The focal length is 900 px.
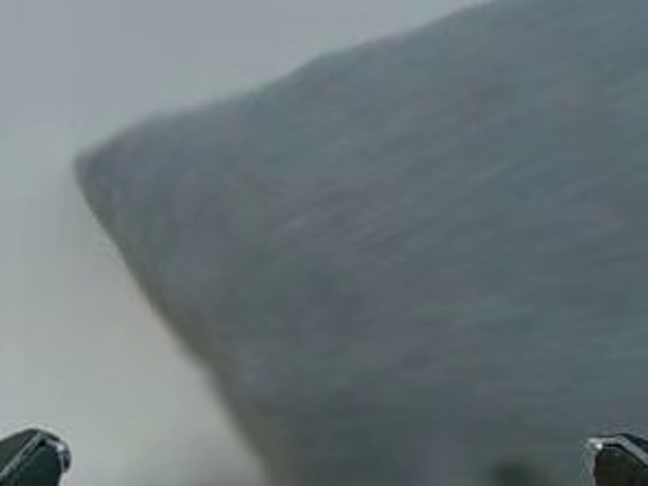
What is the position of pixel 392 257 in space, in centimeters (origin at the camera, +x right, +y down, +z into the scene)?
(1.5, 0.3, 19.4)

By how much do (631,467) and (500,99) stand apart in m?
0.123

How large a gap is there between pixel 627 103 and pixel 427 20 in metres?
0.053

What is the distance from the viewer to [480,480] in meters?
0.163

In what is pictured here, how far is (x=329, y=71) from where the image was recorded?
0.732 ft

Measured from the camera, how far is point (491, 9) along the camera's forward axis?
23.3 centimetres

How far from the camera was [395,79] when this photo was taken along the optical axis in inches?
8.62

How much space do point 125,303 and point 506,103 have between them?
0.325ft

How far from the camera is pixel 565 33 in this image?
22.7 cm

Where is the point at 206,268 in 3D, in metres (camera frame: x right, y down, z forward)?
(-0.027, 0.006, 0.206)

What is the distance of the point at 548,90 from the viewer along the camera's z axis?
214 mm

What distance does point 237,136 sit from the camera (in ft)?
0.707

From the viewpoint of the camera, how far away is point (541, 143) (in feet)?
0.669

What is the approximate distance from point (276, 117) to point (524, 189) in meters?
0.060

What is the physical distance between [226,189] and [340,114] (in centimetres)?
3.2

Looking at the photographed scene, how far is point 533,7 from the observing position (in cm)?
23.3

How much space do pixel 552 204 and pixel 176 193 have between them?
0.279ft

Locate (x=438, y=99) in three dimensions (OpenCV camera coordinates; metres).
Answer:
(0.026, -0.033, 0.214)
